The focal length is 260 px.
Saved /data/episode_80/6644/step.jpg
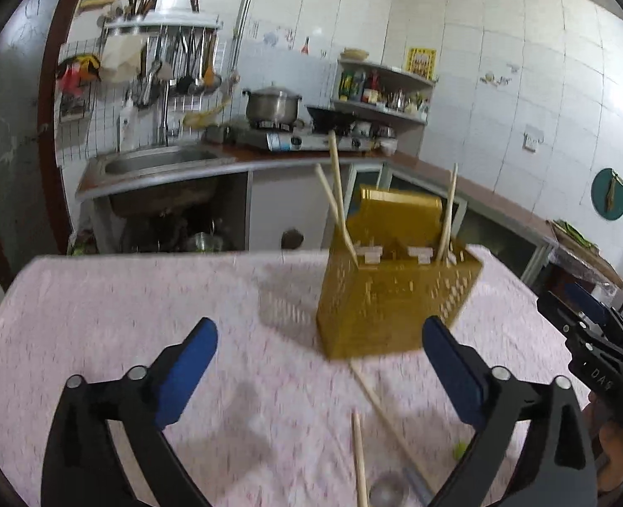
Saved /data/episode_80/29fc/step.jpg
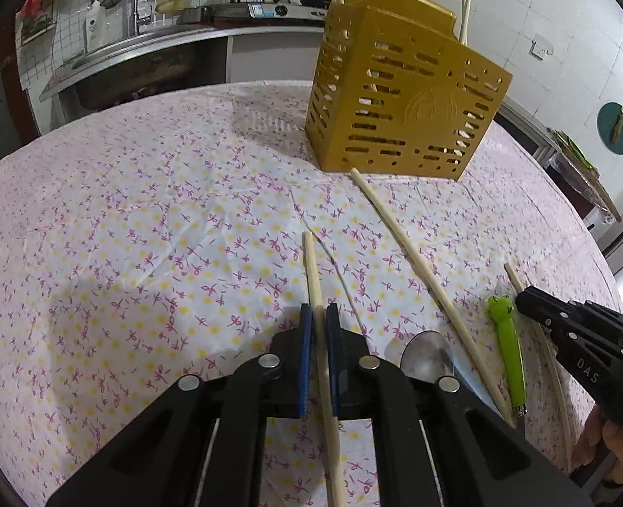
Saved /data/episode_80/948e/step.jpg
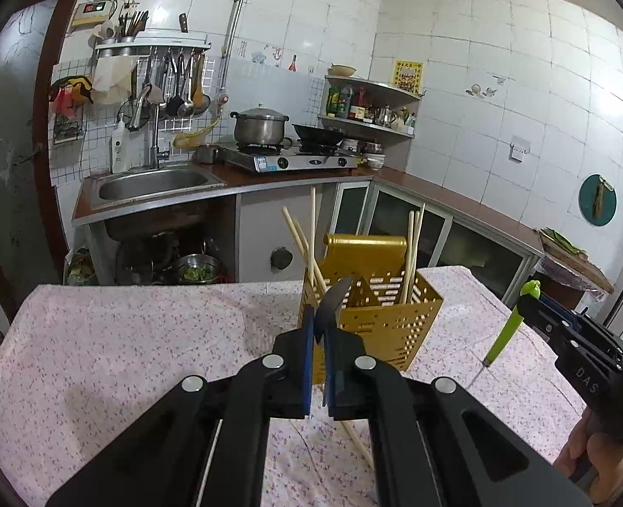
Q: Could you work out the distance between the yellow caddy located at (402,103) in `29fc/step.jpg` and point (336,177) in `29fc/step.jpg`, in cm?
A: 7.6
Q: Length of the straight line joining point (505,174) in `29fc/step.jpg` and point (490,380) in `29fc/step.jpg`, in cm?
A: 29.0
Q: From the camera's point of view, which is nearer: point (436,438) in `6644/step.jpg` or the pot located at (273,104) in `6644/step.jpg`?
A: point (436,438) in `6644/step.jpg`
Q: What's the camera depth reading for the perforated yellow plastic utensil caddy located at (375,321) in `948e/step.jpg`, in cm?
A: 25.4
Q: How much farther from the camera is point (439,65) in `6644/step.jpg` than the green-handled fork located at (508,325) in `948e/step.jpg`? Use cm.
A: 122.4
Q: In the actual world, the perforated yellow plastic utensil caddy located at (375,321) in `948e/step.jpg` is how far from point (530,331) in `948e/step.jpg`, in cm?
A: 44.7
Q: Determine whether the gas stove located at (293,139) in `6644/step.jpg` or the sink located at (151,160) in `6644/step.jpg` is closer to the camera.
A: sink
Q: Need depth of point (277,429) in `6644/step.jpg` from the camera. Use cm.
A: 18.6
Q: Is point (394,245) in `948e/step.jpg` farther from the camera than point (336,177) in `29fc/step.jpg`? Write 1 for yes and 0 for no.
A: 1
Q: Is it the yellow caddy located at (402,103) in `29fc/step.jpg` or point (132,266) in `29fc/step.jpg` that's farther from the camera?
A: yellow caddy located at (402,103) in `29fc/step.jpg`
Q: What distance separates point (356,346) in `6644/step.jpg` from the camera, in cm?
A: 25.0
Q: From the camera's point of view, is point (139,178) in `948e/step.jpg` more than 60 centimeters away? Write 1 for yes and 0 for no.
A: 1
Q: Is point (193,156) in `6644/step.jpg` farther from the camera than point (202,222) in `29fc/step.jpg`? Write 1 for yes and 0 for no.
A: 1
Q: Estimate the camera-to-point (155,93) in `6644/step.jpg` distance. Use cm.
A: 86.1
